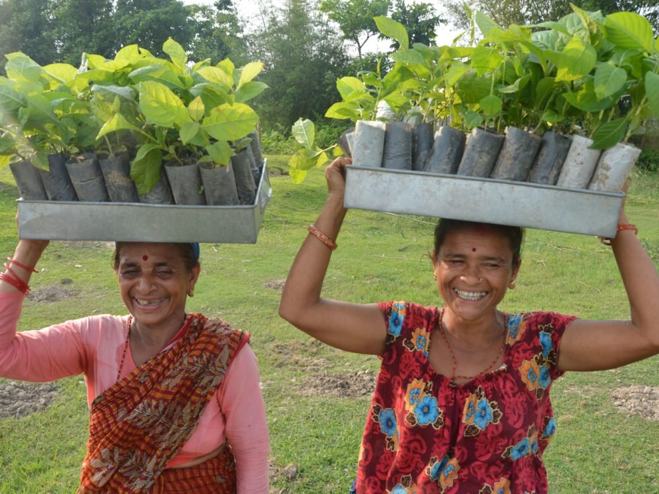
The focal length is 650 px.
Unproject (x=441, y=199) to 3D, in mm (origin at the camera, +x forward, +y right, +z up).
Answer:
(1595, 277, 116)

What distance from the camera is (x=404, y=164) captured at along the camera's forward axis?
5.35 ft

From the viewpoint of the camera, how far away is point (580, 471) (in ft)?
11.9

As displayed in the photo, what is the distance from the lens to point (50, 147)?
1685 millimetres

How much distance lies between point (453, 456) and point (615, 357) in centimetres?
56

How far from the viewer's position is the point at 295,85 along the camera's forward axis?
2253cm

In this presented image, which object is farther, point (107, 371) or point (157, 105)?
point (107, 371)

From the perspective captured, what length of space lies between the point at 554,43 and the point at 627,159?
333 millimetres

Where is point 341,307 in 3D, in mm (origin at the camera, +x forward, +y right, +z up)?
(2008, 36, -187)

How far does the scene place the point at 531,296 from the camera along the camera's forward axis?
6.52m

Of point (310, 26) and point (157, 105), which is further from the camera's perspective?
point (310, 26)

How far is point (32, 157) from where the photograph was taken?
161 centimetres

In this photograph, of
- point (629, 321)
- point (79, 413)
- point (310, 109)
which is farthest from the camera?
point (310, 109)

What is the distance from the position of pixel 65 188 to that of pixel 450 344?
1.23 meters

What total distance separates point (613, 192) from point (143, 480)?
157cm

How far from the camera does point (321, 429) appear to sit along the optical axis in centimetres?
394

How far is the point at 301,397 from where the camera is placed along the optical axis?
4320 millimetres

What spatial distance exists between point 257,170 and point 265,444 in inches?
34.4

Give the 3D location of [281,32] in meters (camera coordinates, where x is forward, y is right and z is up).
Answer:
(23.45, -1.76, 7.78)

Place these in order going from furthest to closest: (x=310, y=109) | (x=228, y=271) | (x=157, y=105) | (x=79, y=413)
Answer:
(x=310, y=109) > (x=228, y=271) > (x=79, y=413) > (x=157, y=105)

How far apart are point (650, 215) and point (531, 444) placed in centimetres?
1003

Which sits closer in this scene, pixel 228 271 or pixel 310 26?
pixel 228 271

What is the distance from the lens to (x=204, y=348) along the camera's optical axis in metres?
2.03
